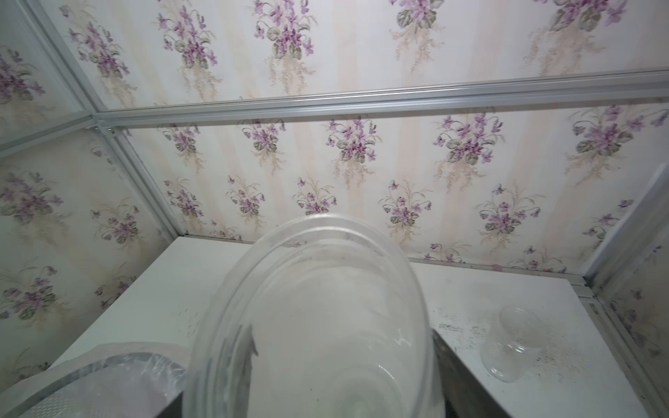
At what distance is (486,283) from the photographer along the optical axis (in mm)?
549

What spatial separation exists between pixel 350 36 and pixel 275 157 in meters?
0.30

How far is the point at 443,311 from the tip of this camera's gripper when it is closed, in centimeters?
50.1

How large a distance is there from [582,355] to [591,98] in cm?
41.9

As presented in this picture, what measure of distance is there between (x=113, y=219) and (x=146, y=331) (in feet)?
1.04

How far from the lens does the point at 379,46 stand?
42.7cm

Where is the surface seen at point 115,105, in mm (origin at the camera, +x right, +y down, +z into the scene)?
(-557, -238, 588)

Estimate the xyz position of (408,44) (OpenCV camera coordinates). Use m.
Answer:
(0.128, -0.269, 0.416)

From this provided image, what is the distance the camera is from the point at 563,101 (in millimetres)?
411

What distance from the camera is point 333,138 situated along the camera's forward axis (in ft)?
1.78

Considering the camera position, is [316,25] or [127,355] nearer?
[127,355]

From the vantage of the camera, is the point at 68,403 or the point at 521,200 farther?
the point at 521,200

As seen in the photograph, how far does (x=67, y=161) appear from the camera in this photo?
55.5 centimetres

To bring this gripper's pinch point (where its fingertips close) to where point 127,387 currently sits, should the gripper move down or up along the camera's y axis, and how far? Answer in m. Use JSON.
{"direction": "down", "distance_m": 0.112}

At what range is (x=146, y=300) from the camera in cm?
61.2

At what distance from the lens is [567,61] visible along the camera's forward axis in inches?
14.97

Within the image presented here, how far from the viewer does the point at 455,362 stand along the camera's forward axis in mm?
73

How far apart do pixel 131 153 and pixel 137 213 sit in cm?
16.8

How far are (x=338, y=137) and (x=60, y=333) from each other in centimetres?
79.8

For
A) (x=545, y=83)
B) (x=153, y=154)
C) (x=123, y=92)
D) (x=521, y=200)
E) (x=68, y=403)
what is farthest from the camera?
(x=153, y=154)

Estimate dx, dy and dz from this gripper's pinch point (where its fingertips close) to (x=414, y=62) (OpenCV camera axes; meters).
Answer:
(0.141, -0.298, 0.333)

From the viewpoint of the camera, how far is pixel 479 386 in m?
0.07

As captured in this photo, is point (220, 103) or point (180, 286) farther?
point (180, 286)

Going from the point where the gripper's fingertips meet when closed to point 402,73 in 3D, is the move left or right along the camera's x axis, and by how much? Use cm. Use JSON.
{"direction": "right", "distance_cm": 12.3}

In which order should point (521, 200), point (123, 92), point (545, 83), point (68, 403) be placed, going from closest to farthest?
point (68, 403) → point (545, 83) → point (521, 200) → point (123, 92)

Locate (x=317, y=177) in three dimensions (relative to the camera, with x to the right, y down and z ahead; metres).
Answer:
(-0.050, -0.072, 0.607)

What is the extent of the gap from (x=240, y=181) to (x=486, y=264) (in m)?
0.71
